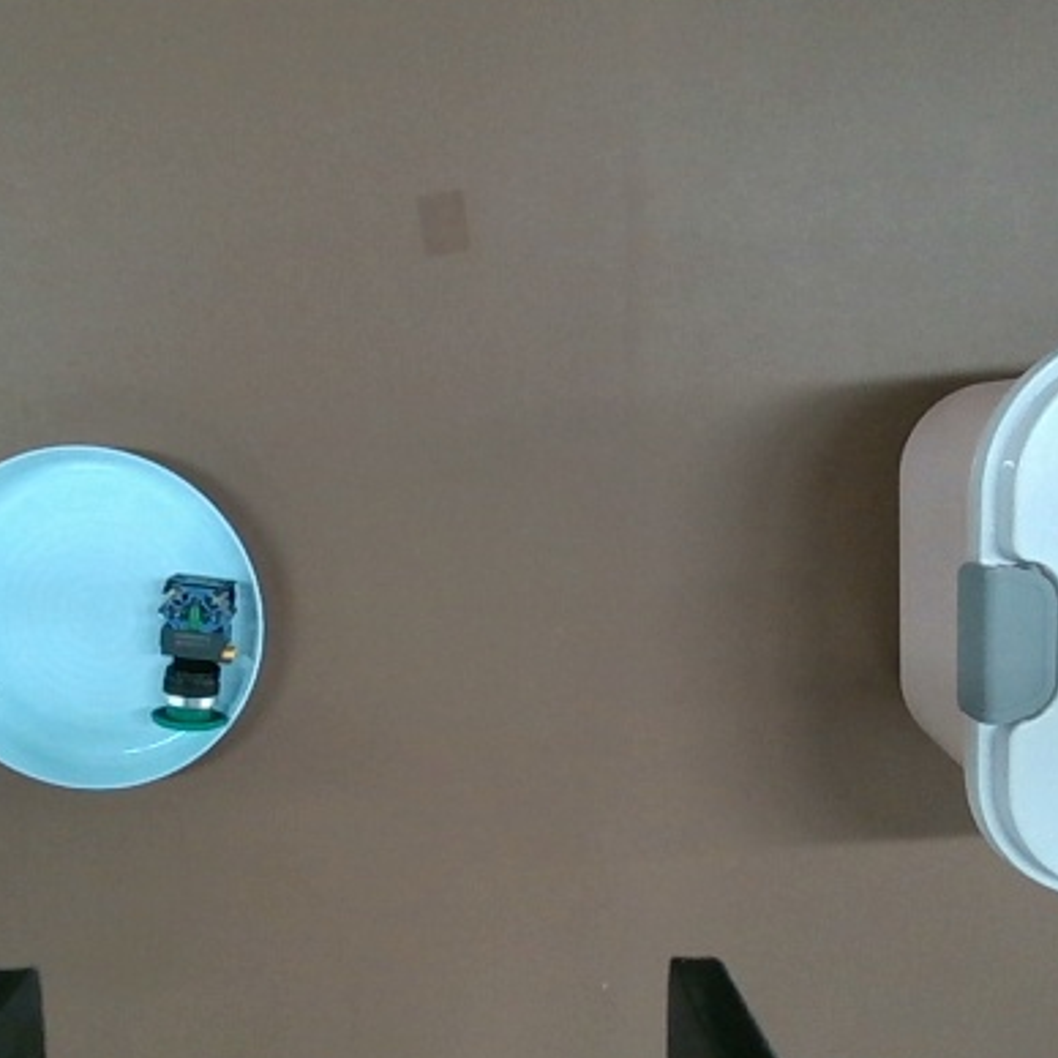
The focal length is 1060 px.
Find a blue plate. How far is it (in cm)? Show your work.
Pixel: (47, 563)
Edge pixels: (85, 448), (85, 786)
Size in the image = 786 − 448 = 338 px
Real size ≈ 18.2 cm
Distance = focal length × real size / size in the image = 1060 × 18.2 / 338 = 57.1 cm
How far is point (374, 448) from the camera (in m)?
0.552
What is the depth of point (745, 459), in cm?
55.3
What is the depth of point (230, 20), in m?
0.514
